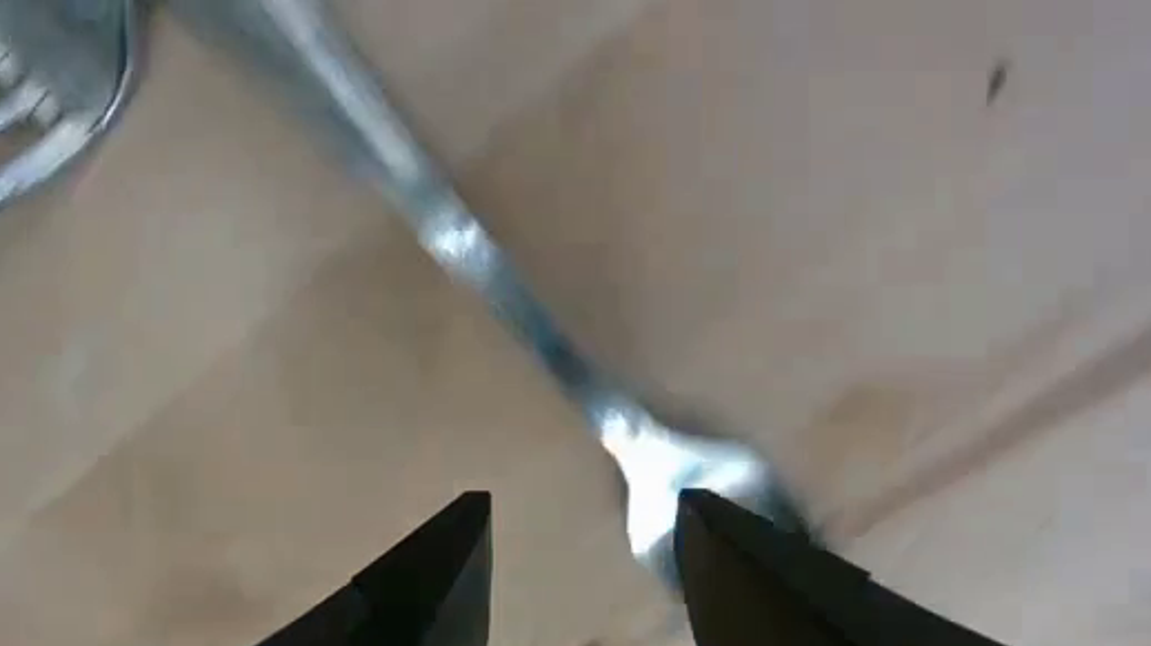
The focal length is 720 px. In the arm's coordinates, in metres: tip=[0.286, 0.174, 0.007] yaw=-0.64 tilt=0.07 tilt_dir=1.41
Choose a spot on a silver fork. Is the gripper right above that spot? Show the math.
Silver fork: pixel (52, 47)
Spot straight below the gripper: (590, 475)
Offset right in the picture ≈ -0.082 m
Offset up in the picture ≈ 0.068 m
Picture right, in the arm's axes = (cos(yaw), sin(yaw)) = (cos(-0.64), sin(-0.64)) = (0.802, -0.597)
Picture up, in the arm's axes = (-sin(yaw), cos(yaw)) = (0.597, 0.802)
Move = offset right × picture right + offset up × picture up = -0.082 × (0.802, -0.597) + 0.068 × (0.597, 0.802) = (-0.025, 0.103) m
Goal = tip + move = (0.286, 0.174) + (-0.025, 0.103) = (0.261, 0.277) m
Distance to move = √((-0.025)² + 0.103²) = 0.106 m
Lined up (within 0.02 m)? 0.106 ≥ 0.02, so no
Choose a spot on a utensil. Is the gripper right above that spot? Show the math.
Utensil: pixel (281, 34)
Spot straight below the gripper: (590, 475)
Offset right in the picture ≈ -0.048 m
Offset up in the picture ≈ 0.070 m
Picture right, in the arm's axes = (cos(yaw), sin(yaw)) = (cos(-0.64), sin(-0.64)) = (0.802, -0.597)
Picture up, in the arm's axes = (-sin(yaw), cos(yaw)) = (0.597, 0.802)
Move = offset right × picture right + offset up × picture up = -0.048 × (0.802, -0.597) + 0.070 × (0.597, 0.802) = (0.003, 0.085) m
Goal = tip + move = (0.286, 0.174) + (0.003, 0.085) = (0.289, 0.259) m
Distance to move = √(0.003² + 0.085²) = 0.085 m
Lined up (within 0.02 m)? 0.085 ≥ 0.02, so no
